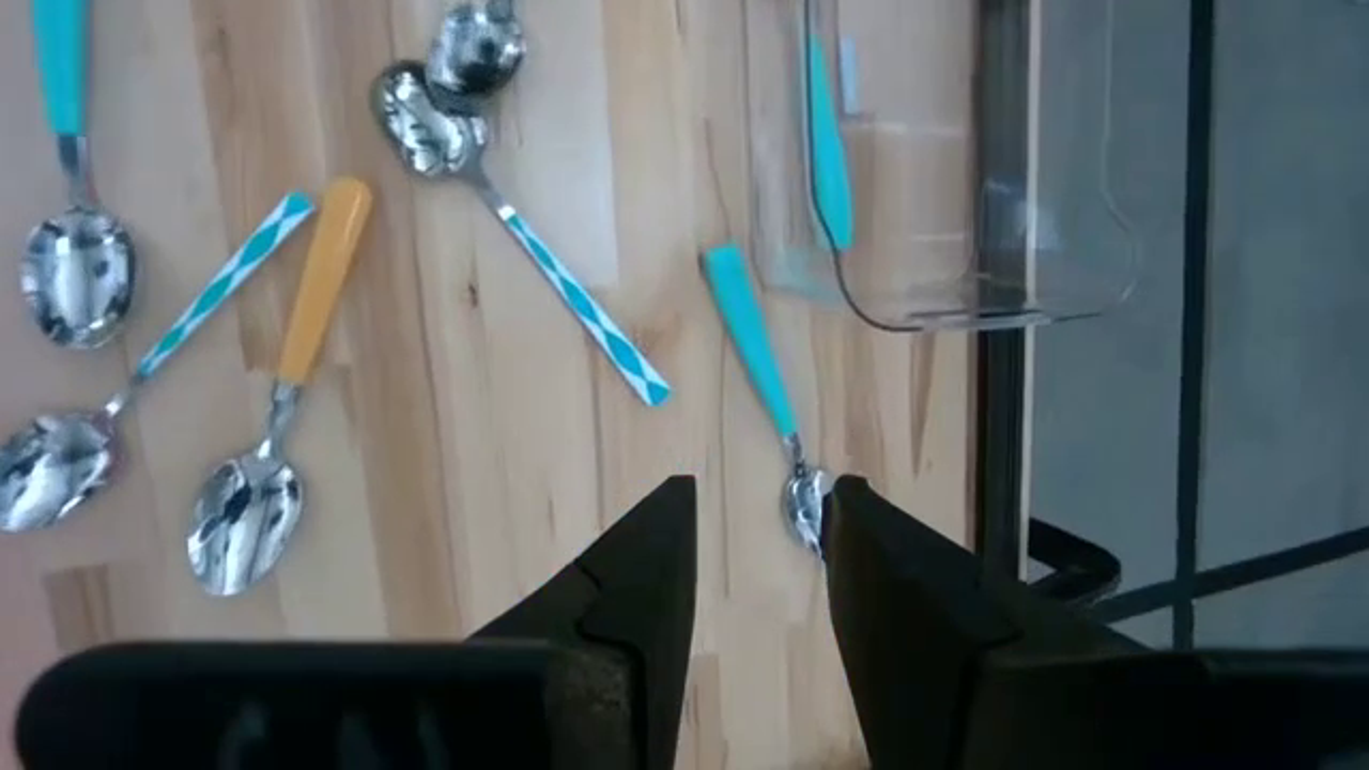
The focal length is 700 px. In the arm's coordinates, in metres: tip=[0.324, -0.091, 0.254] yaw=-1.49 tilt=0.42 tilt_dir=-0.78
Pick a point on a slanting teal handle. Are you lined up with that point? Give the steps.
Slanting teal handle: at (724, 264)
Spot straight below the gripper: (548, 384)
Gap right in the picture ≈ 0.089 m
Gap up in the picture ≈ 0.062 m
Picture right, in the arm's axes = (cos(yaw), sin(yaw)) = (cos(-1.49), sin(-1.49)) = (0.081, -0.997)
Picture up, in the arm's axes = (-sin(yaw), cos(yaw)) = (0.997, 0.081)
Move = gap right × picture right + gap up × picture up = 0.089 × (0.081, -0.997) + 0.062 × (0.997, 0.081) = (0.069, -0.084) m
Target = tip + move = (0.324, -0.091) + (0.069, -0.084) = (0.393, -0.175) m
Length of the move = √(0.069² + (-0.084)²) = 0.109 m
Lined up (within 0.02 m)? 0.109 ≥ 0.02, so no
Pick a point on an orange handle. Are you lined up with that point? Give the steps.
Orange handle: at (345, 214)
Spot straight below the gripper: (548, 384)
Gap right in the picture ≈ -0.091 m
Gap up in the picture ≈ 0.080 m
Picture right, in the arm's axes = (cos(yaw), sin(yaw)) = (cos(-1.49), sin(-1.49)) = (0.081, -0.997)
Picture up, in the arm's axes = (-sin(yaw), cos(yaw)) = (0.997, 0.081)
Move = gap right × picture right + gap up × picture up = -0.091 × (0.081, -0.997) + 0.080 × (0.997, 0.081) = (0.072, 0.097) m
Target = tip + move = (0.324, -0.091) + (0.072, 0.097) = (0.396, 0.006) m
Length of the move = √(0.072² + 0.097²) = 0.121 m
Lined up (within 0.02 m)? 0.121 ≥ 0.02, so no
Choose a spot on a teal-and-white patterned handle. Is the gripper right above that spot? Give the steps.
Teal-and-white patterned handle: at (291, 212)
Spot straight below the gripper: (548, 384)
Gap right in the picture ≈ -0.112 m
Gap up in the picture ≈ 0.078 m
Picture right, in the arm's axes = (cos(yaw), sin(yaw)) = (cos(-1.49), sin(-1.49)) = (0.081, -0.997)
Picture up, in the arm's axes = (-sin(yaw), cos(yaw)) = (0.997, 0.081)
Move = gap right × picture right + gap up × picture up = -0.112 × (0.081, -0.997) + 0.078 × (0.997, 0.081) = (0.069, 0.118) m
Target = tip + move = (0.324, -0.091) + (0.069, 0.118) = (0.393, 0.027) m
Length of the move = √(0.069² + 0.118²) = 0.137 m
Lined up (within 0.02 m)? 0.137 ≥ 0.02, so no
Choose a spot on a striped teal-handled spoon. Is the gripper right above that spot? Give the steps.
Striped teal-handled spoon: at (58, 452)
Spot straight below the gripper: (548, 384)
Gap right in the picture ≈ -0.201 m
Gap up in the picture ≈ -0.022 m
Picture right, in the arm's axes = (cos(yaw), sin(yaw)) = (cos(-1.49), sin(-1.49)) = (0.081, -0.997)
Picture up, in the arm's axes = (-sin(yaw), cos(yaw)) = (0.997, 0.081)
Move = gap right × picture right + gap up × picture up = -0.201 × (0.081, -0.997) + (-0.022) × (0.997, 0.081) = (-0.038, 0.199) m
Target = tip + move = (0.324, -0.091) + (-0.038, 0.199) = (0.286, 0.108) m
Length of the move = √((-0.038)² + 0.199²) = 0.203 m
Lined up (within 0.02 m)? 0.203 ≥ 0.02, so no
